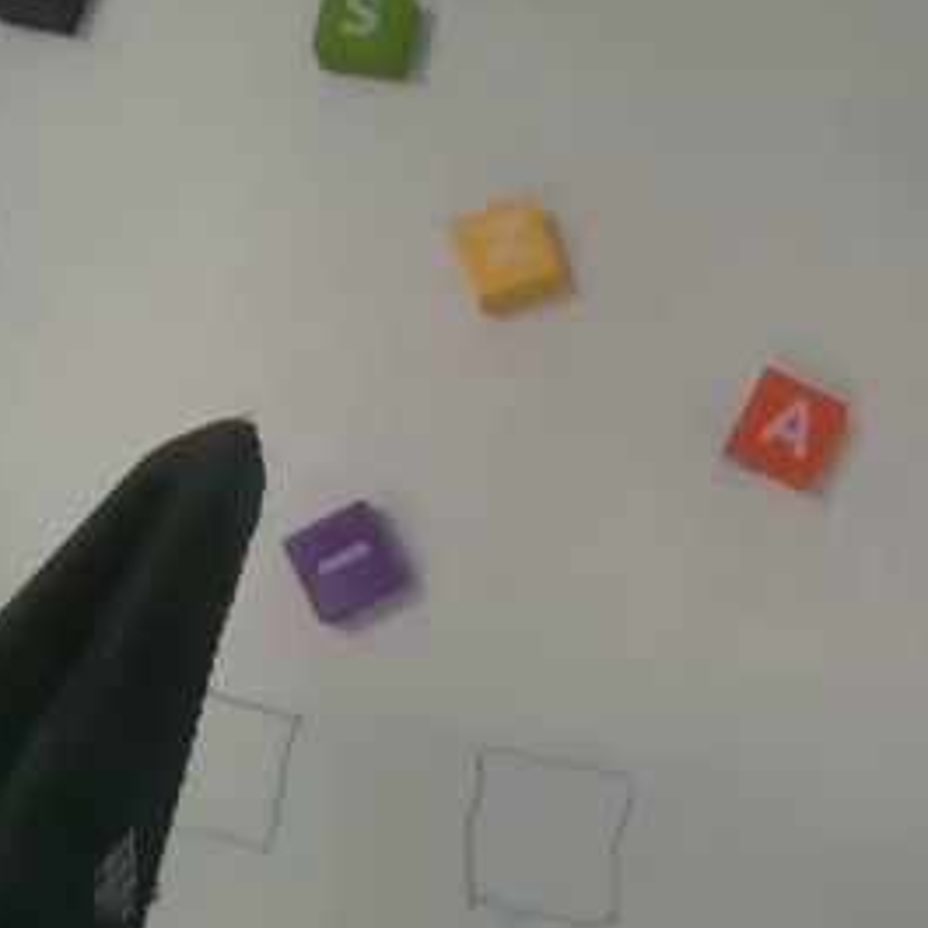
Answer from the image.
If something is placed just left of the green square in the picture, is it on the side of the green square that faces the yellow block @ (509,253)?
Options: no | yes
no
Suppose something hits the yellow block @ (509,253) on the side opposite the green square. Does the yellow block @ (509,253) move left or right in the image?
Options: left | right
left
